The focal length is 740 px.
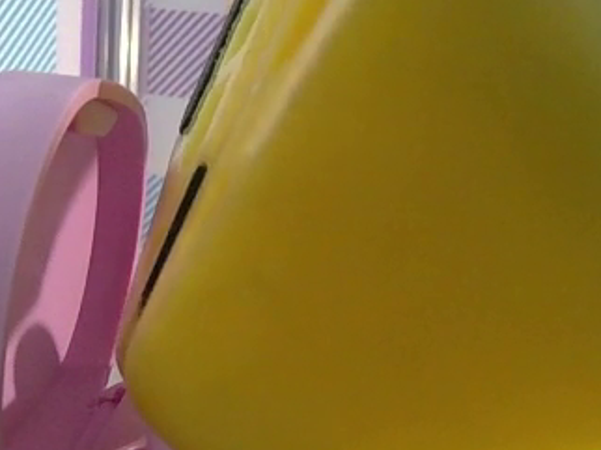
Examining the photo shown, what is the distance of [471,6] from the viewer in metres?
0.031

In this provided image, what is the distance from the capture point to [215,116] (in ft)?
0.233

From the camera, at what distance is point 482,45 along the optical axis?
31mm

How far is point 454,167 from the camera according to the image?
3.3 cm

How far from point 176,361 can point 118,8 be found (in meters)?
0.787

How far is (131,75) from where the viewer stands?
0.796 meters

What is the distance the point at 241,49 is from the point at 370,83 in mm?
45

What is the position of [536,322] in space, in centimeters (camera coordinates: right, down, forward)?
(1.1, 0.5, 3.6)

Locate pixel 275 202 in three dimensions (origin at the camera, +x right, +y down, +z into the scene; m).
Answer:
(-0.001, -0.001, 0.036)

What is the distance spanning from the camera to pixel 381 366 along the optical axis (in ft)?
0.128

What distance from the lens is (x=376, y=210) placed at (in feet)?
0.114

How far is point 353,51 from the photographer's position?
32mm

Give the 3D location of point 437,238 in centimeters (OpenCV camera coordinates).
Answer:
(0.6, 0.1, 3.5)

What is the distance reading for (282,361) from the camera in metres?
0.040
